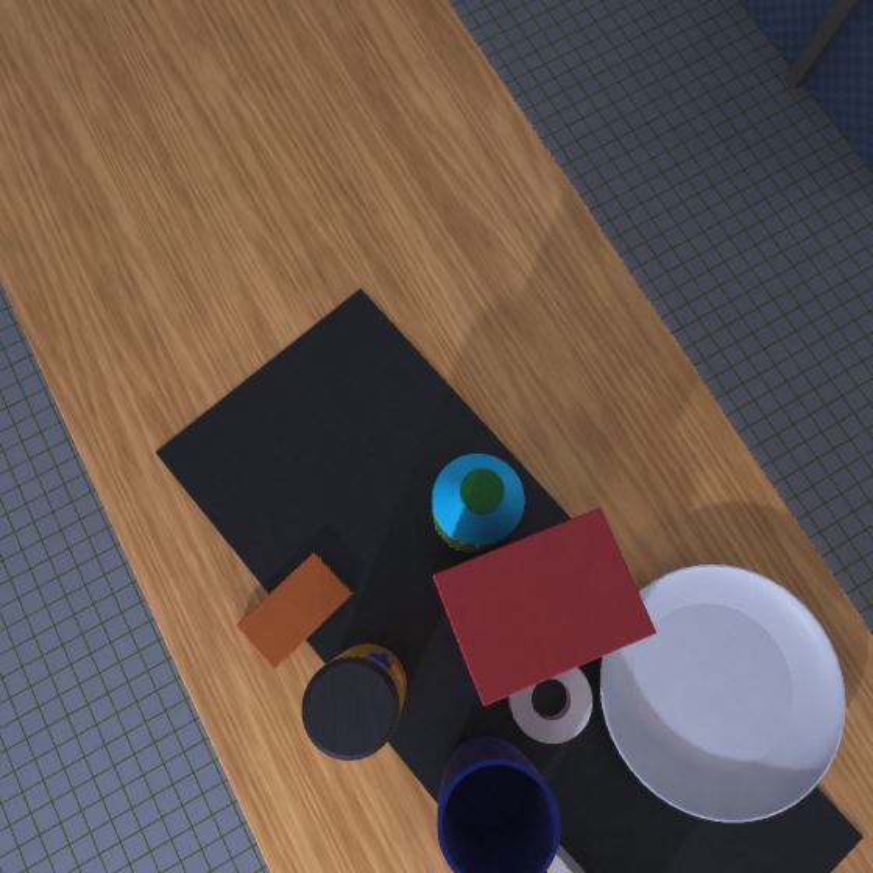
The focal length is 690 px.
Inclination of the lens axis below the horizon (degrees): 78
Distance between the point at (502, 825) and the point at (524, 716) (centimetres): 8.5
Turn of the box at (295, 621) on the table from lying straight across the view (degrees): 44
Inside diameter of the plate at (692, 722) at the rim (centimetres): 19.3
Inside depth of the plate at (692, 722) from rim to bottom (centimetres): 2.1
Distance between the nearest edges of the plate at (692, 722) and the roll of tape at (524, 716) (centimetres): 0.7
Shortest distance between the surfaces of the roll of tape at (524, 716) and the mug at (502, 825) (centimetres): 1.3
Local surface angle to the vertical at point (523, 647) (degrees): 90
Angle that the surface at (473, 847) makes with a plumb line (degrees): 4
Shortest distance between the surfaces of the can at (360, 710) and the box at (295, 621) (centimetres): 3.0
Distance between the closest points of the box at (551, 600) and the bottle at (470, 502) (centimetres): 0.7
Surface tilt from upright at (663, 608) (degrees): 75
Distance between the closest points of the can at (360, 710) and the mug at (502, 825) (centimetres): 5.0
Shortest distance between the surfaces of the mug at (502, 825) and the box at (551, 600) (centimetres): 5.1
